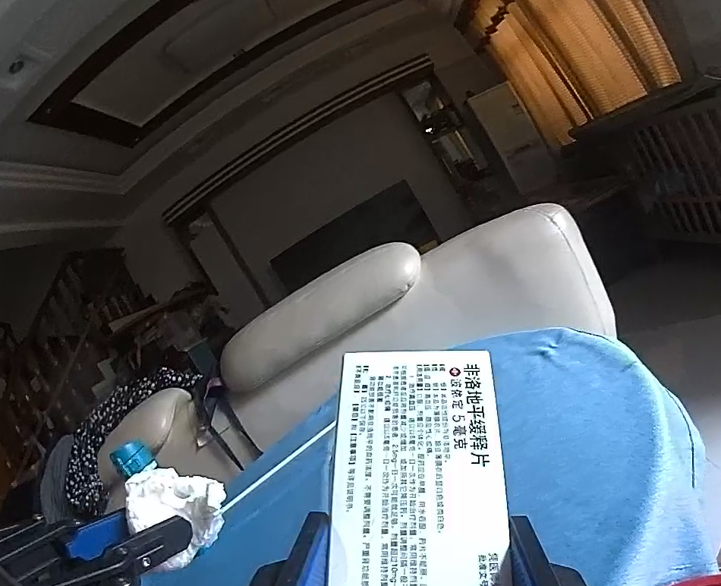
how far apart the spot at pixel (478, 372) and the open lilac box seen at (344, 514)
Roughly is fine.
not in view
